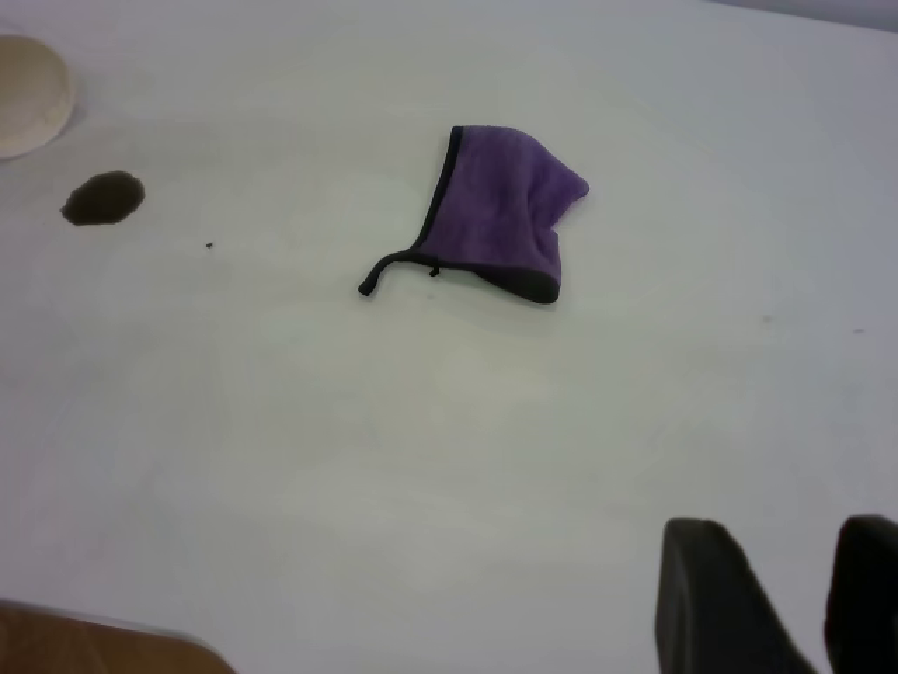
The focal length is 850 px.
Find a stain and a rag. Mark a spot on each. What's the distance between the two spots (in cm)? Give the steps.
Stain: pixel (101, 198), depth ≈ 58.1 cm
Rag: pixel (500, 211), depth ≈ 57.1 cm
Difference in the image plane ≈ 26.9 cm
Depth difference = 58.1 − 57.1 = 1.0 cm
Total distance = √(difference in the image plane² + depth difference²) = √(26.9² + 1.0²) = 26.9 cm
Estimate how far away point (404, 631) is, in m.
0.45
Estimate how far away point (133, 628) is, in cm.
44.8
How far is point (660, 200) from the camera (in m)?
0.60
